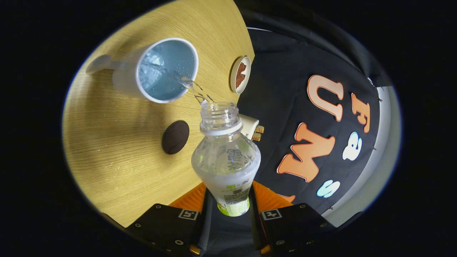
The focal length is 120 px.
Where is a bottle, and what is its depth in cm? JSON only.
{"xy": [226, 156], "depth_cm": 8.2}
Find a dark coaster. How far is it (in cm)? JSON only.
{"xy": [175, 136], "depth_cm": 28.9}
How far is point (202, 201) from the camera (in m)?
0.090
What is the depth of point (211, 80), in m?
0.348
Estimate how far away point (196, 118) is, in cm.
36.5
